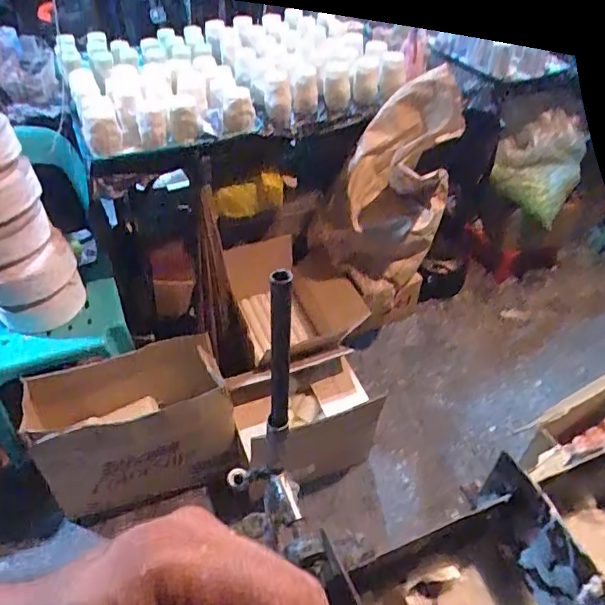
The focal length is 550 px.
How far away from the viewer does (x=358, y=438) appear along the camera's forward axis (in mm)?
1325

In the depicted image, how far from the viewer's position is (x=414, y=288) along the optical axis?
171.0 centimetres

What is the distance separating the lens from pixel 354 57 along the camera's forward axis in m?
1.22

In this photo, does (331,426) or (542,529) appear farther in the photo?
(331,426)

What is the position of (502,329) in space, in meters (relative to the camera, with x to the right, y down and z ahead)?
(0.653, 0.089, 1.803)

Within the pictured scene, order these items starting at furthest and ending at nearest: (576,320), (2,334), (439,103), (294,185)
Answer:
(576,320) > (294,185) > (2,334) > (439,103)

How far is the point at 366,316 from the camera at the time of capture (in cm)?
150.8

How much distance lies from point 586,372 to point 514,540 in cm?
158.2

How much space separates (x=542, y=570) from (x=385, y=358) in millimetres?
1553

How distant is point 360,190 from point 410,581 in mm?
1246

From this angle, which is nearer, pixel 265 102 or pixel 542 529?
pixel 542 529

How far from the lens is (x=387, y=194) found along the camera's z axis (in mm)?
1416

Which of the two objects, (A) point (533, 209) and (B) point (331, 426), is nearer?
(B) point (331, 426)

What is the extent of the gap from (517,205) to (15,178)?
1.39 m

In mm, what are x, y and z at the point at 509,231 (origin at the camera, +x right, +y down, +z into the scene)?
(654, -225, 1743)

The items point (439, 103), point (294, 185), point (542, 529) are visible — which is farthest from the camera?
point (294, 185)

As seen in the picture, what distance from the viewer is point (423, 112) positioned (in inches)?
49.81

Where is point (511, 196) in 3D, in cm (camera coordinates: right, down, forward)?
(64.9, -32.7, 170.8)

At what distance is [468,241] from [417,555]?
5.243 ft

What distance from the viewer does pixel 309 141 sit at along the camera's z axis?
1.48 metres

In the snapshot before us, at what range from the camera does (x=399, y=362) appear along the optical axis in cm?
181.7

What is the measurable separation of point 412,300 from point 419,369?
234 millimetres

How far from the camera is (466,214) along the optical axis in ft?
5.69
